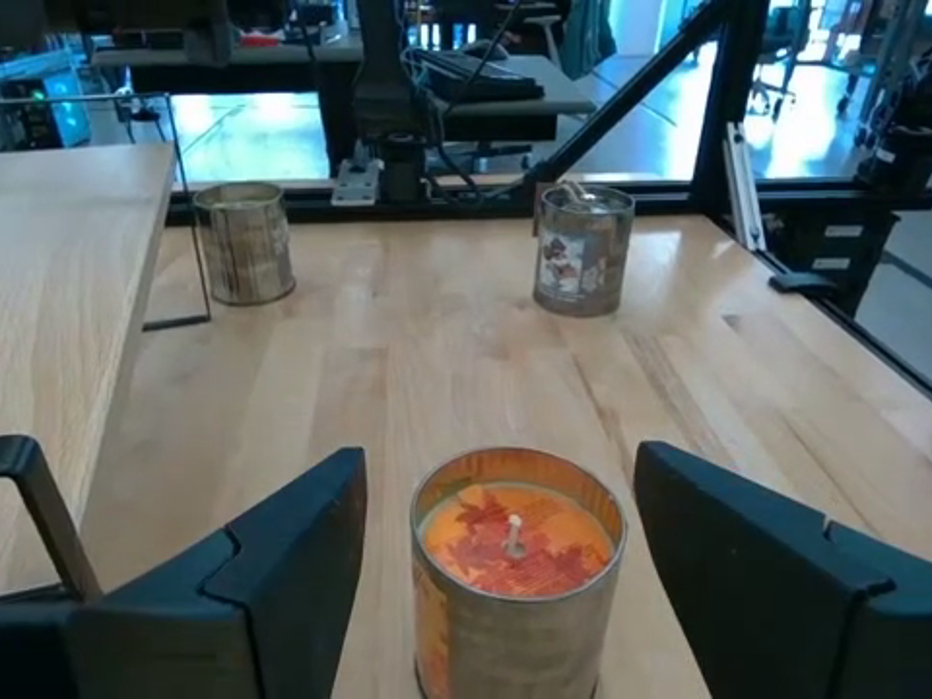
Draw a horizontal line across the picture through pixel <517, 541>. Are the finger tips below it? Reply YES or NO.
NO

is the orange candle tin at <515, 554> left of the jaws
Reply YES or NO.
NO

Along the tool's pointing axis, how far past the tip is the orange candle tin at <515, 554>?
0.095 m

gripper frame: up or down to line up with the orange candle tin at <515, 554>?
down

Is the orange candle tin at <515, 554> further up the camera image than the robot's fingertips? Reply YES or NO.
NO

